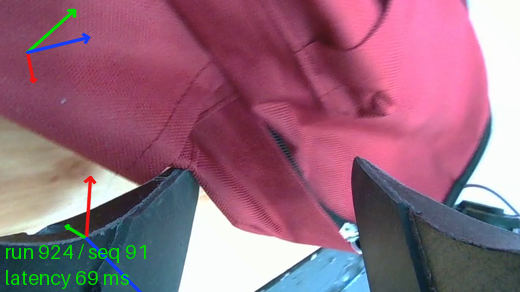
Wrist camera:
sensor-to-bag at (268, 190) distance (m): 0.164
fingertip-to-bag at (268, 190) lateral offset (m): left by 0.003
